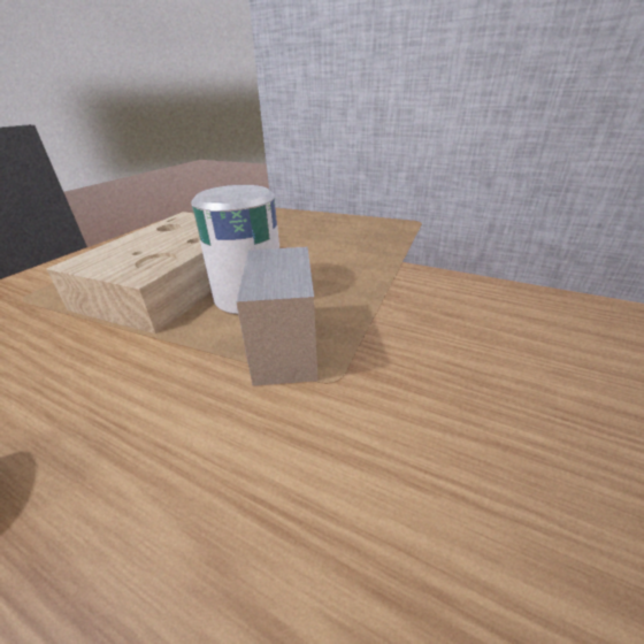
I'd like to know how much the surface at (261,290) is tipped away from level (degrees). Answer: about 0 deg
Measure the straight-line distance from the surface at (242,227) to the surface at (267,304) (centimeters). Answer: about 10.4 cm
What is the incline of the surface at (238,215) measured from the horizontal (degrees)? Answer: about 89 deg
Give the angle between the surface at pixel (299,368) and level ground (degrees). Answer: about 90 deg
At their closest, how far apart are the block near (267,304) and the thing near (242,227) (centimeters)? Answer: about 1.4 cm
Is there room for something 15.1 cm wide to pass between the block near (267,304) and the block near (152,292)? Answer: no
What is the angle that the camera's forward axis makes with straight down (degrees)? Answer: about 56 deg
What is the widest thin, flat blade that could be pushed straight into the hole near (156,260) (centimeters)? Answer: about 4.0 cm
